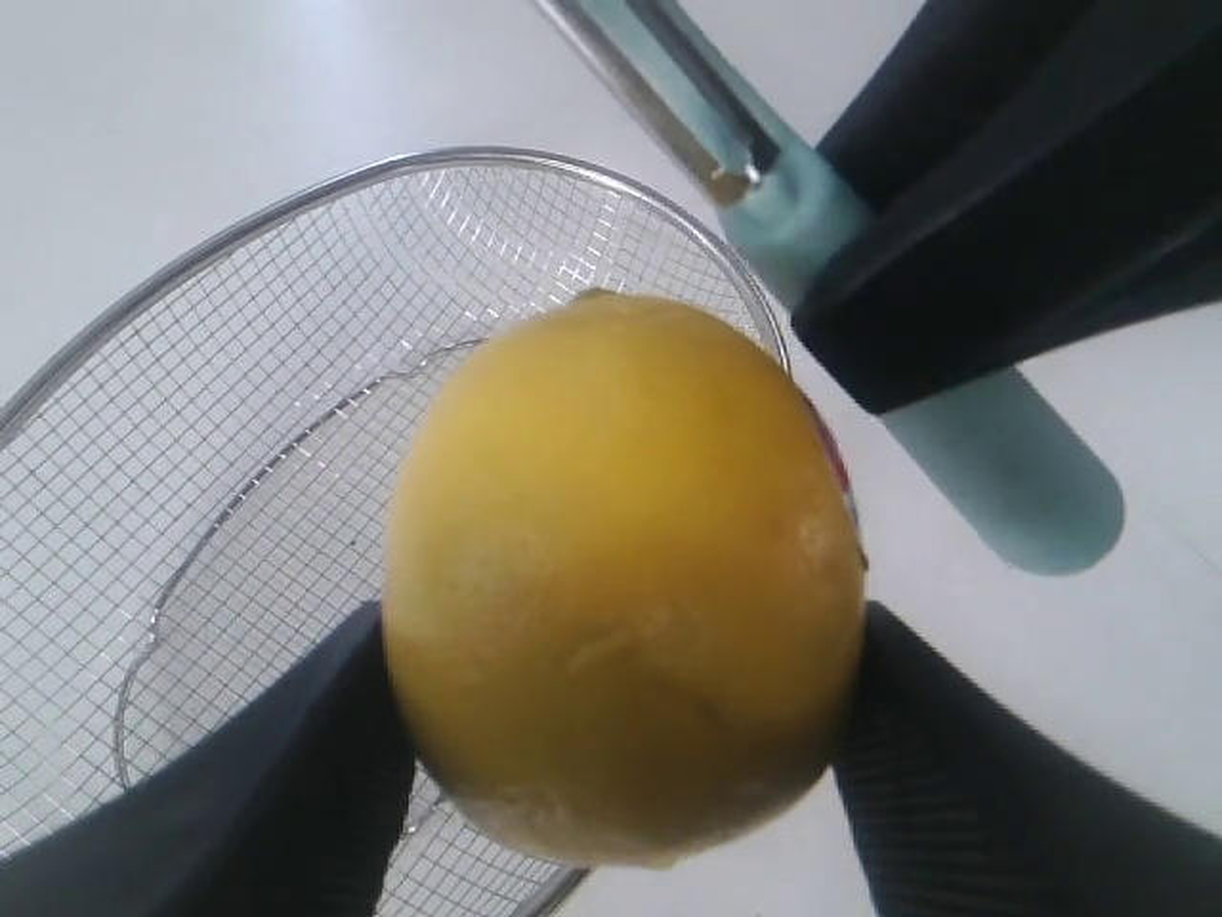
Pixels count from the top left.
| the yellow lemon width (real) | 0.05 metres |
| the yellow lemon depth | 0.09 metres |
